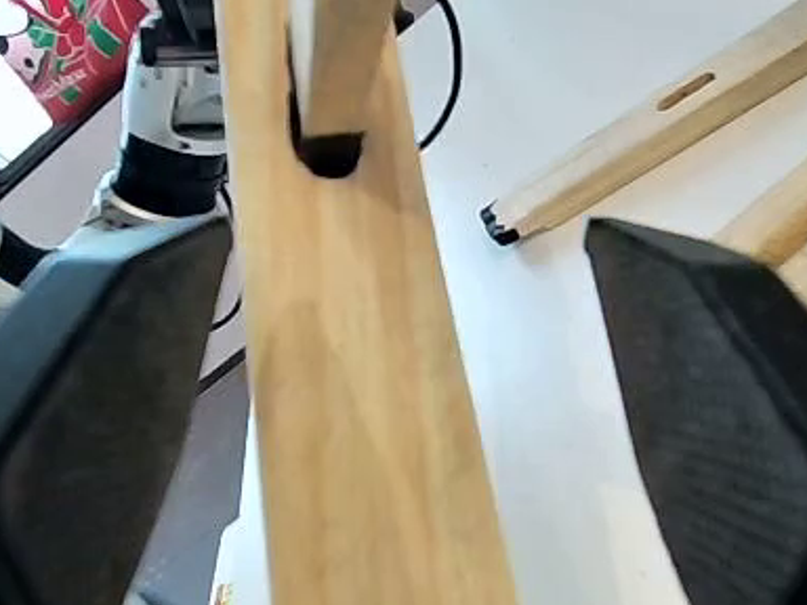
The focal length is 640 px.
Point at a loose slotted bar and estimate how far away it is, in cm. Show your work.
Pixel: (717, 97)
Edge pixels: (690, 74), (723, 125)
Size in pixels = sqrt((723 - 690)^2 + (125 - 74)^2) = 61 px
Actual size ≈ 3.3 cm
Depth = focal length * actual size / size in pixels = 640 * 3.3 / 61 = 34.6 cm
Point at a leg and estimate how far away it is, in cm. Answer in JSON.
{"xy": [599, 173], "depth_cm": 35.1}
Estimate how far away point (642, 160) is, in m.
0.340
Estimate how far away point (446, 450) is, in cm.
9.4
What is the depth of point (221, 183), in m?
0.379
